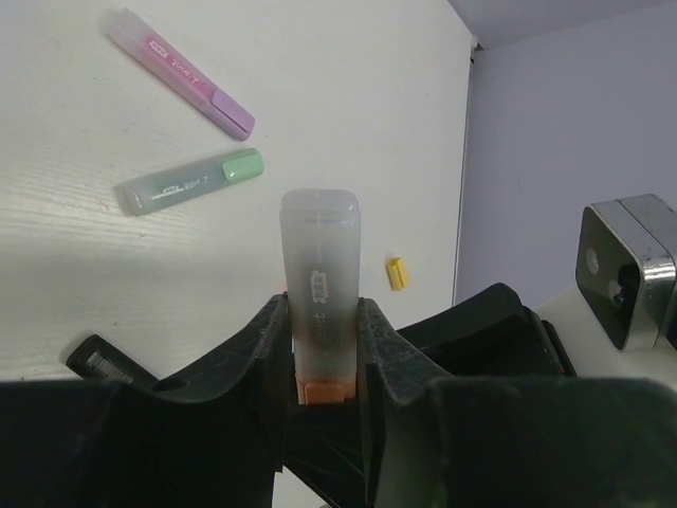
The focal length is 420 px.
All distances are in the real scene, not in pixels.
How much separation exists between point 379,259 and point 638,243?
0.393 meters

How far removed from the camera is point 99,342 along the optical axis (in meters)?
0.259

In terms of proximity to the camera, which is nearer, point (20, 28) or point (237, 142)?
point (20, 28)

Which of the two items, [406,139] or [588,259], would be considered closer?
[588,259]

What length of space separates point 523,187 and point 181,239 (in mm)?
603

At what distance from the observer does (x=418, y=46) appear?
571 millimetres

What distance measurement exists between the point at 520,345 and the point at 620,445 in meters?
0.144

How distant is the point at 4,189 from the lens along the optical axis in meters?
0.225

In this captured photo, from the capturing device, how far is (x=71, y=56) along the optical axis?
24.6 cm

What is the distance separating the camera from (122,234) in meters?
0.274

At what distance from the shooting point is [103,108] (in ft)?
0.857

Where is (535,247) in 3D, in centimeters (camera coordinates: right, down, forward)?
(32.7, -2.2, 69.3)

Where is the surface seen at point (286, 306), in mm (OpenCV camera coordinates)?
(-18, 15, 133)

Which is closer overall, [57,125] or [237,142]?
[57,125]

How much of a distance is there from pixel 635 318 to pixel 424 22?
577 millimetres

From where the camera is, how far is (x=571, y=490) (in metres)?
0.029

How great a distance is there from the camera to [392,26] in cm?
52.0

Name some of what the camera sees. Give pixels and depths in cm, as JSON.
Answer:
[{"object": "small loose yellow cap", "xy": [397, 274], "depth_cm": 52.9}, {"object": "purple cap", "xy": [231, 115], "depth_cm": 32.0}, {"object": "green cap", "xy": [243, 165], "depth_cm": 33.2}, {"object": "pale grey pen", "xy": [319, 254], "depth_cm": 11.9}]
